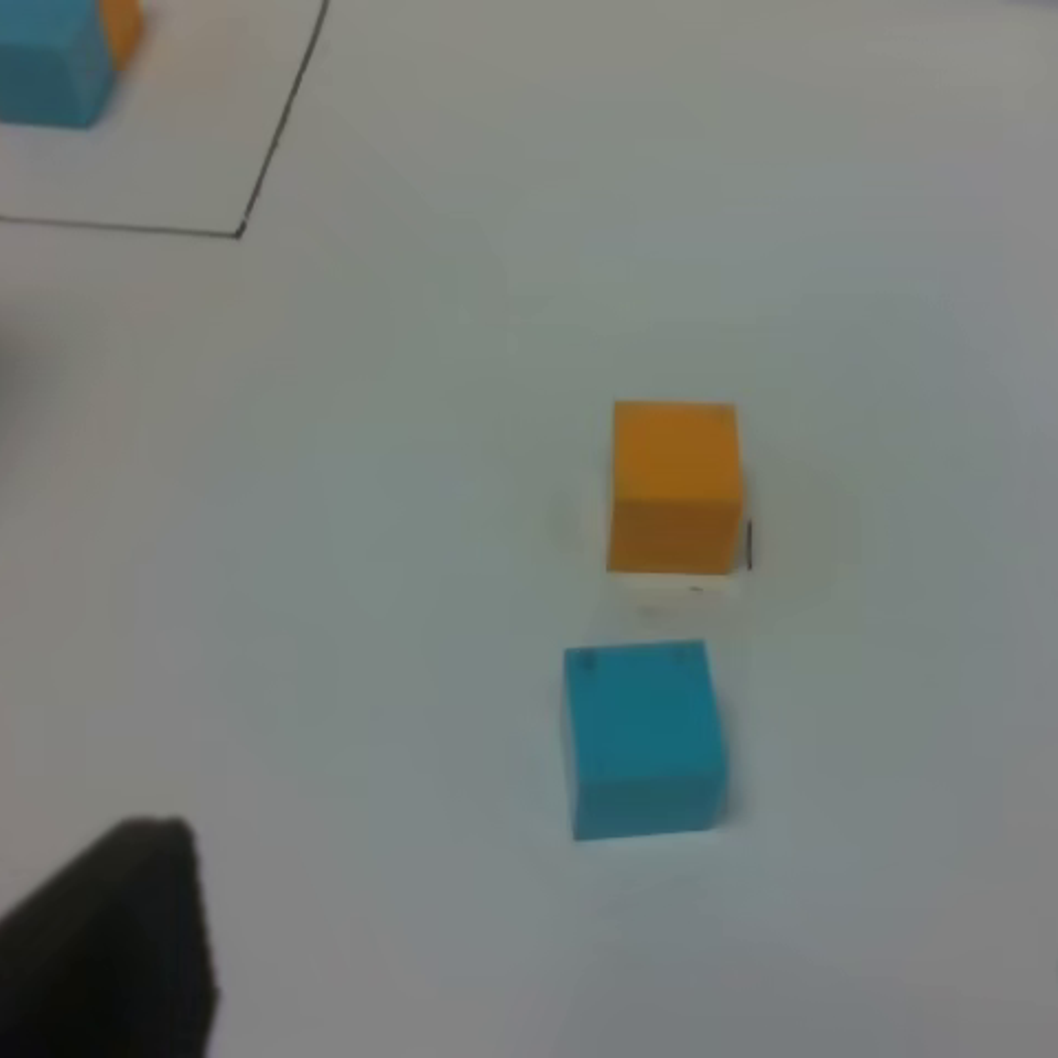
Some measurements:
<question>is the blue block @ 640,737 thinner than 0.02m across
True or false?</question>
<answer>False.</answer>
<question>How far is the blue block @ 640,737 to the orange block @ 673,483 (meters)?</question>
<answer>Approx. 0.088m.</answer>
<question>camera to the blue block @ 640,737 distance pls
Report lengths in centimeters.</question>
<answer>Approx. 35.8cm.</answer>
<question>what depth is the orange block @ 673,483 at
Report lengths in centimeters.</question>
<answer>Approx. 40.9cm.</answer>
